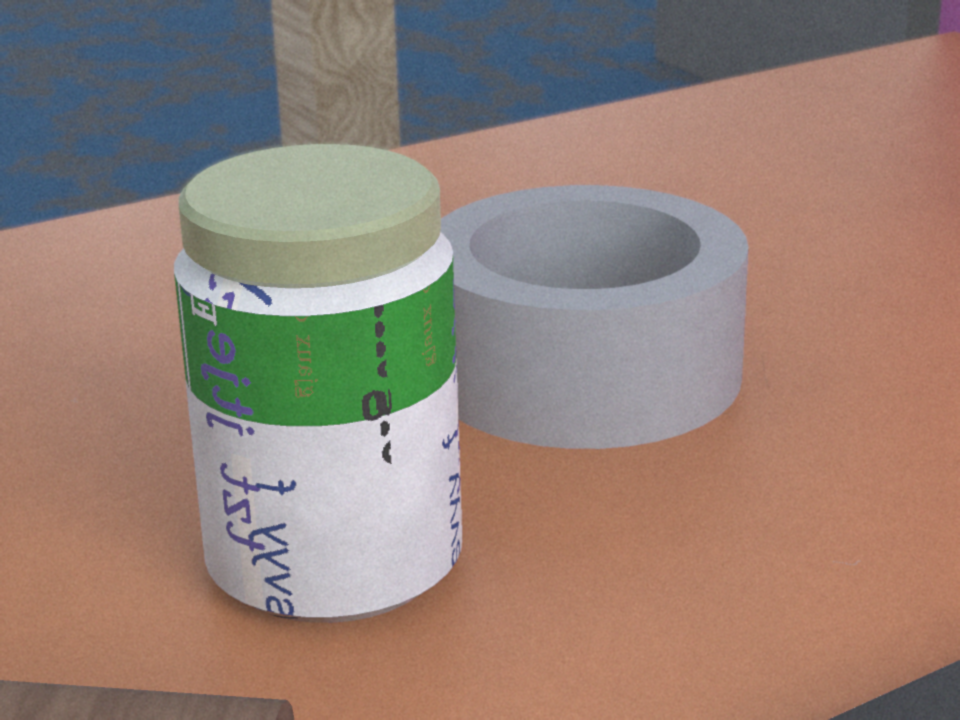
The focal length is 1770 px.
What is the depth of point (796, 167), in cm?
77.8
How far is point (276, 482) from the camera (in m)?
0.448
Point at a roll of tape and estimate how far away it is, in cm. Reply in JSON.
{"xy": [596, 338], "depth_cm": 53.8}
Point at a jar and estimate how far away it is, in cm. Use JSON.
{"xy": [321, 378], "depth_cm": 43.4}
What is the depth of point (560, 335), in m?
0.539
